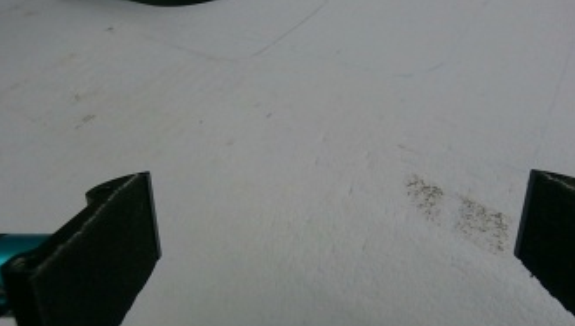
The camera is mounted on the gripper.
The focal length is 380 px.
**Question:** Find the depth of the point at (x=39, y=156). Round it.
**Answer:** Looks like 24 cm.

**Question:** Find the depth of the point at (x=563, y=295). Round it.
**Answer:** Looks like 8 cm.

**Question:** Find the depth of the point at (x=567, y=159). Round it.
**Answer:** Looks like 19 cm.

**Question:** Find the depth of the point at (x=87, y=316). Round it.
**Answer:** Looks like 7 cm.

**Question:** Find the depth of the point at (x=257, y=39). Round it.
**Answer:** Looks like 32 cm.

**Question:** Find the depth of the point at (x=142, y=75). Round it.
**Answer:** Looks like 30 cm.

